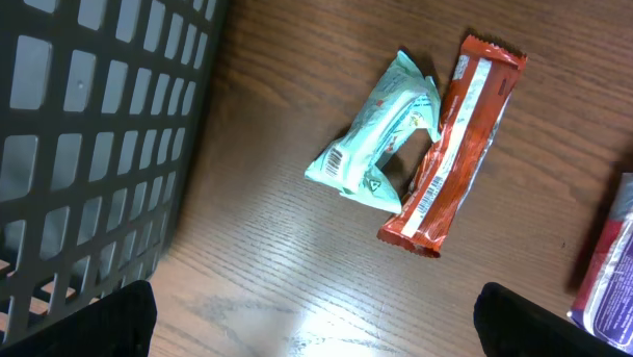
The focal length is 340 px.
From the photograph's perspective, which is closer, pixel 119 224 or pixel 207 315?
pixel 119 224

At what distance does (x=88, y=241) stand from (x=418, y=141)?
0.800 ft

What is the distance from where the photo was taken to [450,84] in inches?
10.33

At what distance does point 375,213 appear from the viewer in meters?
0.30

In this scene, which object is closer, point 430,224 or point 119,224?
point 119,224

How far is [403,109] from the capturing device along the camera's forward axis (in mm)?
240

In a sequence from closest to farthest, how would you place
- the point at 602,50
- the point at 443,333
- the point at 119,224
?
the point at 119,224, the point at 602,50, the point at 443,333

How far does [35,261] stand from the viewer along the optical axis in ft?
0.48

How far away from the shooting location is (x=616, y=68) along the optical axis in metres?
0.26

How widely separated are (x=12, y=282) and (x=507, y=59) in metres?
0.33

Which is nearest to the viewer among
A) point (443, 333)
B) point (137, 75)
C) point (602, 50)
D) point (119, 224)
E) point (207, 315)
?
point (137, 75)

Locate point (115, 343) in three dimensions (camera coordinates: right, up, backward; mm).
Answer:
(-49, -40, -81)

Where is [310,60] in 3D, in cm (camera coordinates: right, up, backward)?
(-0.6, 10.1, -29.0)

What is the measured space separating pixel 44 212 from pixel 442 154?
246 mm

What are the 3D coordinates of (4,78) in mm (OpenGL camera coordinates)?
(-102, 33, -108)

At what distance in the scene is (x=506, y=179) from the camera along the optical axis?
0.919ft

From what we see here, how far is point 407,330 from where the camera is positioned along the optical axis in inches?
12.17

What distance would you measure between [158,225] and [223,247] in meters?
0.07

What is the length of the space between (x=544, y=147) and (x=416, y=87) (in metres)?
0.12

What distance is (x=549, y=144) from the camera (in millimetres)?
272

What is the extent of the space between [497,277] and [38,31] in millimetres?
337

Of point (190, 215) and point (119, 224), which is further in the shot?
point (190, 215)

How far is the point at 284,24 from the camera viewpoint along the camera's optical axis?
289 mm
